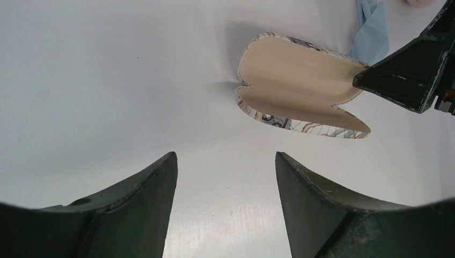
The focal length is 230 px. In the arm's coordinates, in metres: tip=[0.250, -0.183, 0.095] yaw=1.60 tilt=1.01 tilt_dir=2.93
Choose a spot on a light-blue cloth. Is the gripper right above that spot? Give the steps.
Light-blue cloth: pixel (368, 51)
Going straight down, the gripper lands at: (195, 155)
Error right in the picture ~ 0.225 m
Error up in the picture ~ 0.133 m
Picture right, in the arm's axes = (cos(yaw), sin(yaw)) = (cos(1.60), sin(1.60)) = (-0.029, 1.000)
Picture up, in the arm's axes = (-sin(yaw), cos(yaw)) = (-1.000, -0.029)
Move = error right * picture right + error up * picture up = 0.225 * (-0.029, 1.000) + 0.133 * (-1.000, -0.029) = (-0.140, 0.221) m
Target = tip + move = (0.250, -0.183) + (-0.140, 0.221) = (0.110, 0.038) m
Length of the move = sqrt((-0.140)**2 + 0.221**2) = 0.262 m
Lined up (within 0.02 m)? 0.262 >= 0.02, so no
